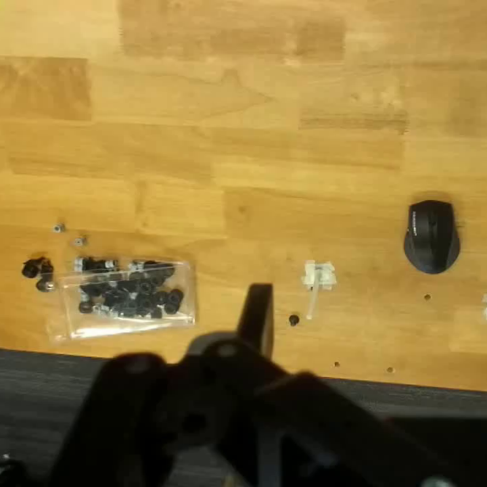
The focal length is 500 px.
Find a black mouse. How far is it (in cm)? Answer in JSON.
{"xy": [432, 244], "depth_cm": 64.2}
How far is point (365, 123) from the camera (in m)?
0.614
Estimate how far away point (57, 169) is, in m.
0.685
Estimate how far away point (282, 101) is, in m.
0.616
